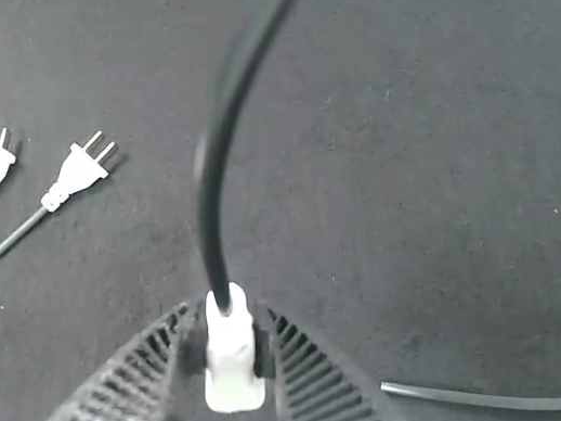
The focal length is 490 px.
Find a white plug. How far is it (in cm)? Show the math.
Position in the image: (235, 390)
Opposite edges: (207, 348), (255, 348)
Size in pixels = 255 - 207 = 48 px
Real size ≈ 1.2 cm
Distance from the camera = focal length · real size / size in pixels = 490 · 1.2 / 48 = 12.2 cm
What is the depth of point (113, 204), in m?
0.269
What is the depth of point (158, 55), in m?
0.299
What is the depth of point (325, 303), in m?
0.230
